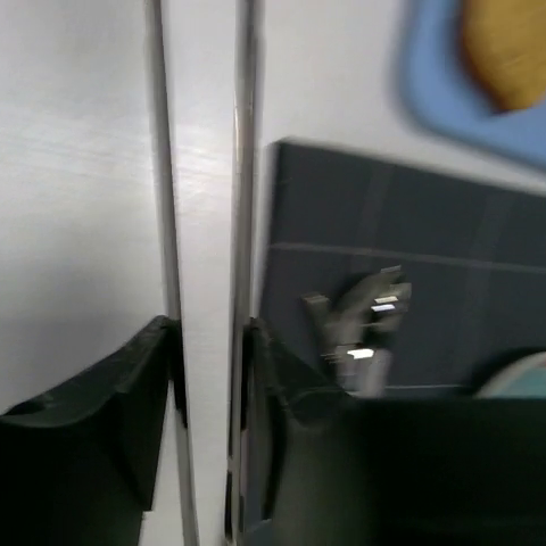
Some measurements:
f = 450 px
Question: If this photo were rotated 180 degrees, would the blue tray at (539, 135) end up left of centre?
Answer: yes

Question: Suppose you stand behind the camera facing the same way. Which shoulder, left or right, is the blue tray at (539, 135) farther from?
Answer: left

